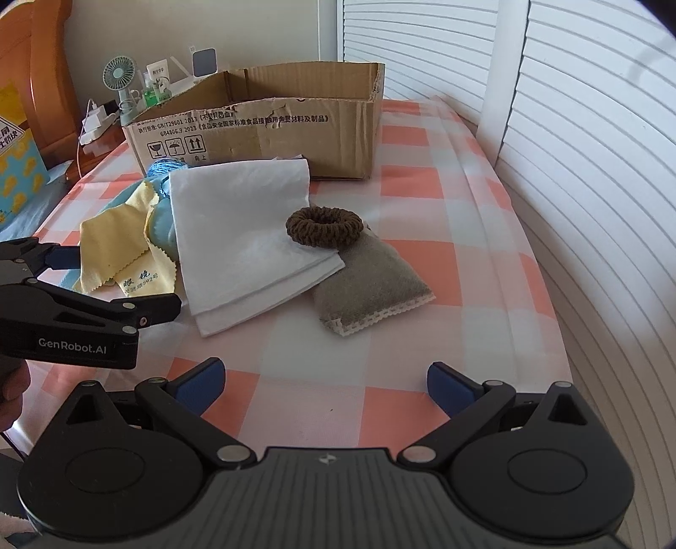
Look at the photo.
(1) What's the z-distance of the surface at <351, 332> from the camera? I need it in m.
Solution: The depth is 0.170 m.
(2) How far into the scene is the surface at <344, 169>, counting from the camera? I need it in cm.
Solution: That's 26.1 cm.
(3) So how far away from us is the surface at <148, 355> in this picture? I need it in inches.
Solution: I'd estimate 6.6 in.
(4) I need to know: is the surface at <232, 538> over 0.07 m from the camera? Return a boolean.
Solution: false
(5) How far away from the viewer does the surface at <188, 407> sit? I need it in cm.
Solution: It's roughly 10.0 cm from the lens.
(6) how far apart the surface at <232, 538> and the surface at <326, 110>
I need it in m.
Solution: Around 0.256 m, point to point.
